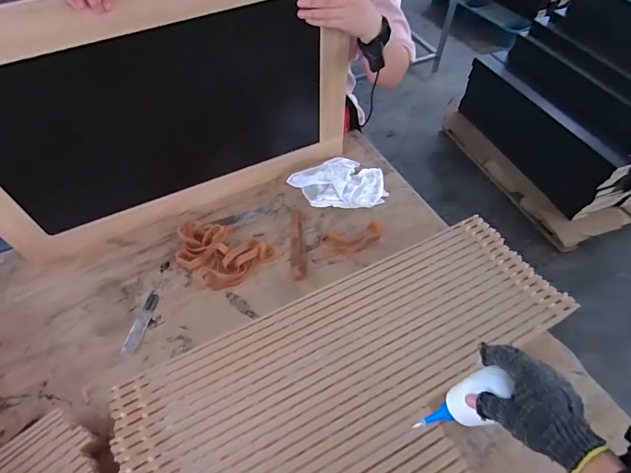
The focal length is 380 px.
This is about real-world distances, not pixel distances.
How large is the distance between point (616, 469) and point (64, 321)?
2.881ft

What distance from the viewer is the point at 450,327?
0.66m

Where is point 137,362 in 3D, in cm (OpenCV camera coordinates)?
(-33.1, 23.4, 68.6)

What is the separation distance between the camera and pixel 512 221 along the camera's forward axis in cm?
206.7

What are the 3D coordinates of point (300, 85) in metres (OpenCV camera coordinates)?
(-0.042, -0.404, 1.002)

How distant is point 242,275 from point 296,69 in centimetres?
56.1

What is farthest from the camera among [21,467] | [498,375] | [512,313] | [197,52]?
[197,52]

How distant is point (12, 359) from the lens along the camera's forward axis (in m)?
0.69

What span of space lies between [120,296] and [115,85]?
0.42 metres

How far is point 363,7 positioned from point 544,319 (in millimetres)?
657

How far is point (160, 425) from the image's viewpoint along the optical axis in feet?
1.87

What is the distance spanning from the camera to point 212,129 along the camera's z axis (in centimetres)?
93.4

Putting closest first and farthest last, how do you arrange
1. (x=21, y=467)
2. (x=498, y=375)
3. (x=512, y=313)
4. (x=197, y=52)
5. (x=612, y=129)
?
(x=498, y=375), (x=21, y=467), (x=512, y=313), (x=197, y=52), (x=612, y=129)

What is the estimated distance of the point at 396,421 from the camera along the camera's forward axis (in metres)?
0.57

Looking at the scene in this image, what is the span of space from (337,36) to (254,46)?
0.26 m

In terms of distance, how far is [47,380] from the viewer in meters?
0.67

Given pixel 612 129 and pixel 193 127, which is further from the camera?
pixel 612 129

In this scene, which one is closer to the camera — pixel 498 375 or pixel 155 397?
pixel 498 375

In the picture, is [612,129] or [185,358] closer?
[185,358]

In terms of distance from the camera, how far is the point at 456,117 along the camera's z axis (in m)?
2.19

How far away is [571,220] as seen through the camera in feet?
5.62

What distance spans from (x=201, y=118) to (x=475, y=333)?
2.493ft

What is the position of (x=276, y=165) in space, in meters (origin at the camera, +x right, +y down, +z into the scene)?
(-0.100, -0.180, 0.946)
